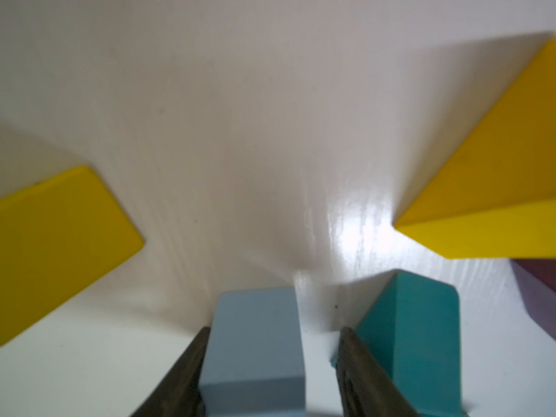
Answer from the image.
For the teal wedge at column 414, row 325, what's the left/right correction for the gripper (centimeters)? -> right 4.9
